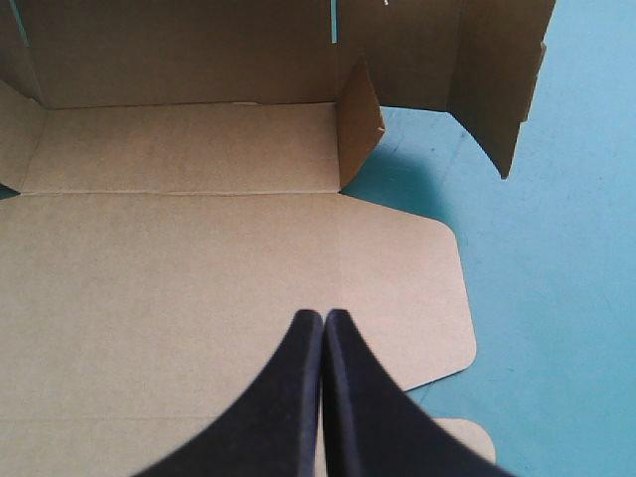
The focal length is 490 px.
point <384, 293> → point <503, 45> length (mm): 203
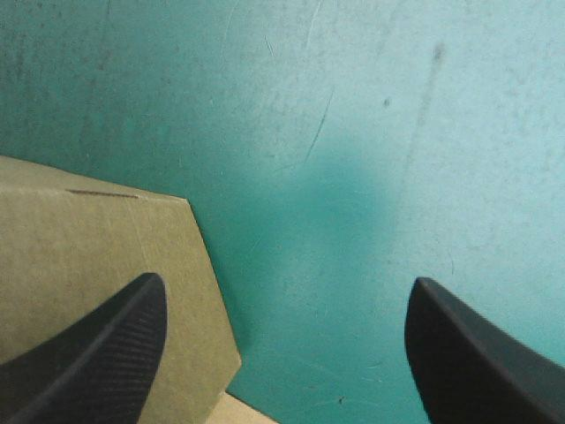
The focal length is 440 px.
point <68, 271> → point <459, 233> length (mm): 201
